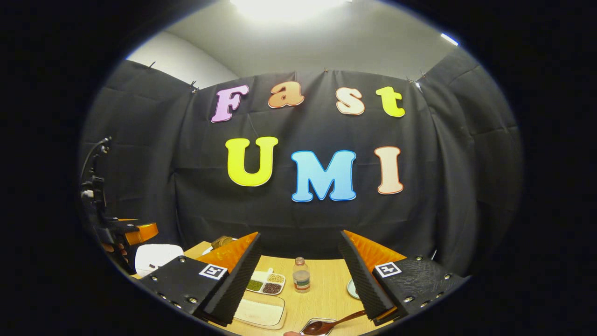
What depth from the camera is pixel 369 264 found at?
76mm

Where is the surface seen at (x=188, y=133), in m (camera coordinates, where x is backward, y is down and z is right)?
(-0.832, -0.311, -0.806)

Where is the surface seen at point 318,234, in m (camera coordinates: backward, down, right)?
(-0.713, 0.376, 0.097)

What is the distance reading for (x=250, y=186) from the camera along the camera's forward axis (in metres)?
0.774

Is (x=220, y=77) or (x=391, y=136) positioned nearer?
(x=391, y=136)

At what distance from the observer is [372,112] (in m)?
0.770

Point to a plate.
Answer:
(351,288)

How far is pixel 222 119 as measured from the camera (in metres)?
0.830

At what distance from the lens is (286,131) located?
31.15 inches

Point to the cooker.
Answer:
(156,256)

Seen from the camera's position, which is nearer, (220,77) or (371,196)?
(371,196)

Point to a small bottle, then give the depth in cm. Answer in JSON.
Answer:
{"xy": [301, 275], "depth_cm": 36.4}

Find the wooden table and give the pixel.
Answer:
[322, 290]

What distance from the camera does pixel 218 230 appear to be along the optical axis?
75.6cm

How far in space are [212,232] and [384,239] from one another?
1.021m

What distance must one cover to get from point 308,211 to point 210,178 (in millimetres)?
616

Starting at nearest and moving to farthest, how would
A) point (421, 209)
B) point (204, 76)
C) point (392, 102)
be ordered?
point (421, 209)
point (392, 102)
point (204, 76)

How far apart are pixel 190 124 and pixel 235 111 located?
0.394 meters

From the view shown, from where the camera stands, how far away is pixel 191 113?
850mm

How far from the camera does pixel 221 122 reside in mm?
828

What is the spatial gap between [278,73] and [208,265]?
46.12 inches

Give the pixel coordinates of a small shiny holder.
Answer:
[322, 319]
